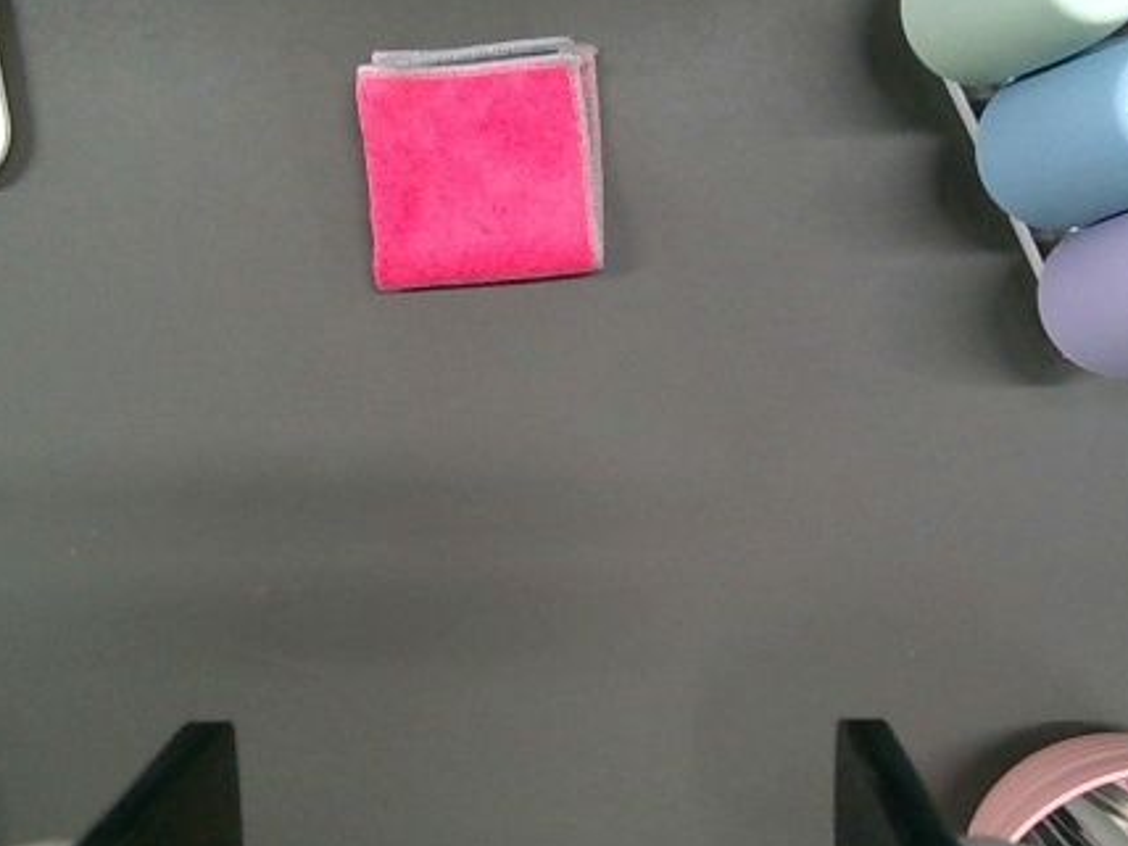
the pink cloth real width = 12.2 centimetres
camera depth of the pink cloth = 52.5 centimetres
